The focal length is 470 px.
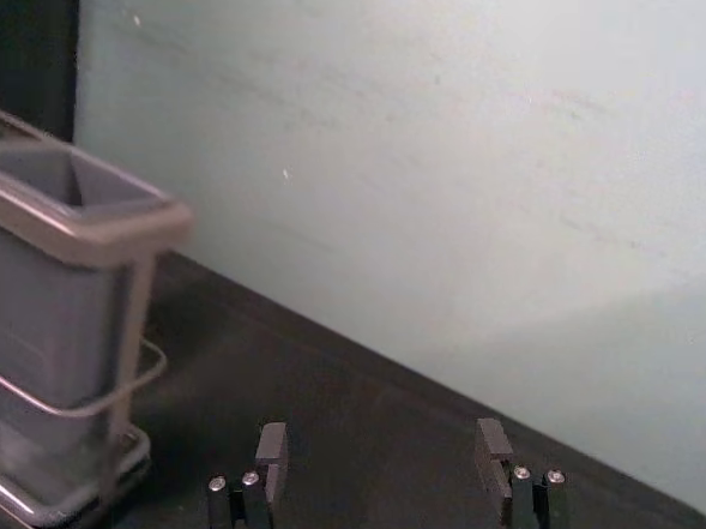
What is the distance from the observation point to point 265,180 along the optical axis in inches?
30.48

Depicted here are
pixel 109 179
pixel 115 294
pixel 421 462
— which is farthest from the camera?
pixel 421 462

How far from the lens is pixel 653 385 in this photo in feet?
2.248

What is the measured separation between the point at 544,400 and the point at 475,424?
1.303ft

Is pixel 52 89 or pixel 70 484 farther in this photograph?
pixel 52 89

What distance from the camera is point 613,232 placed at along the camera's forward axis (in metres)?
0.636

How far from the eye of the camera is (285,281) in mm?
822

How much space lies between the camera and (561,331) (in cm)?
70.1

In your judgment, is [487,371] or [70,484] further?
[487,371]

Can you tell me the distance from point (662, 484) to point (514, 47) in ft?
2.252

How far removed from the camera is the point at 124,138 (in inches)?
32.82

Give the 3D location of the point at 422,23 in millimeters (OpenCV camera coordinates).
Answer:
(93, -323, 629)

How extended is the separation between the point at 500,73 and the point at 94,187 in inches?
21.88

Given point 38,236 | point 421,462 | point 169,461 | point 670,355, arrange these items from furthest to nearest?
point 670,355
point 421,462
point 169,461
point 38,236

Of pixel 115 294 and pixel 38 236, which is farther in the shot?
pixel 115 294

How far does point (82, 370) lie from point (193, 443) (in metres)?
0.130

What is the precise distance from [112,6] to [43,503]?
80.2 cm

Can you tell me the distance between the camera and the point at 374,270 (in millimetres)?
763

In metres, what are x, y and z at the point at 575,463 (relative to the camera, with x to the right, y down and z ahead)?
(0.189, 0.169, 0.400)

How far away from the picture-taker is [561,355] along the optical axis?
71.4 cm

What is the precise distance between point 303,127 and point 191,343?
44.2 cm

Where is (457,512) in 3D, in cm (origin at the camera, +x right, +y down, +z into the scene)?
(7.0, 16.8, 31.8)

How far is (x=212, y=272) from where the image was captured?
48.7cm
